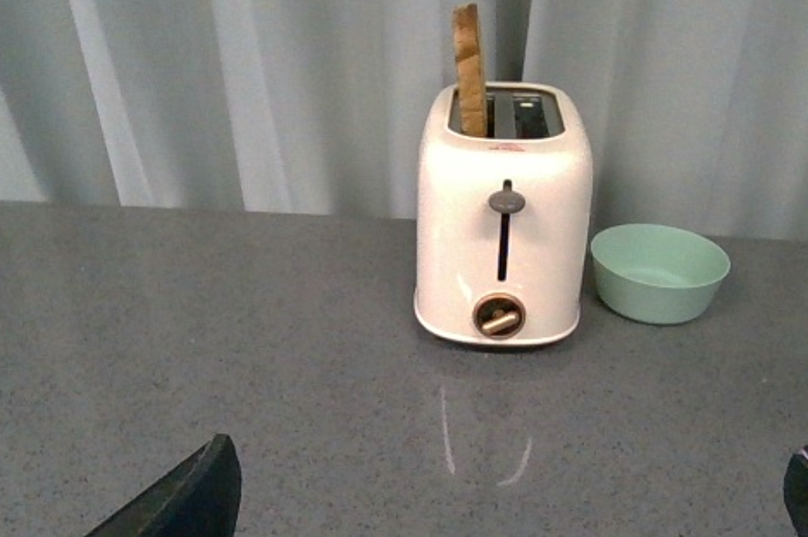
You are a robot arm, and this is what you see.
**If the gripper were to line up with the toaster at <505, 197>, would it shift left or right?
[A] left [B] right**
[B]

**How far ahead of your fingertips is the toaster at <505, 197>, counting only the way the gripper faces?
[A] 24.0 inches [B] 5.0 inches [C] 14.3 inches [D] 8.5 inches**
[C]

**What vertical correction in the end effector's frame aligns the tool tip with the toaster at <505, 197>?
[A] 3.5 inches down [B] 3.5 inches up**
[A]

